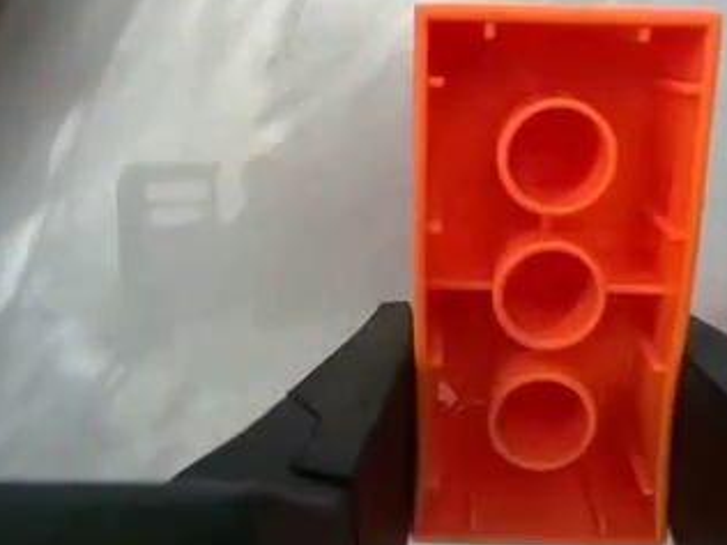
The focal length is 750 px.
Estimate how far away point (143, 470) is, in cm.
16.0
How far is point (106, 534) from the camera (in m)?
0.035
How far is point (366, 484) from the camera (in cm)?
6.6
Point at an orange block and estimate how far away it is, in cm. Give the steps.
Pixel: (562, 90)
Edge pixels: (556, 544), (568, 10)
Size in the image = √((568 − 556)² + (544 − 10)²) = 534 px
Actual size ≈ 6.1 cm
Distance from the camera = focal length × actual size / size in the image = 750 × 6.1 / 534 = 8.6 cm
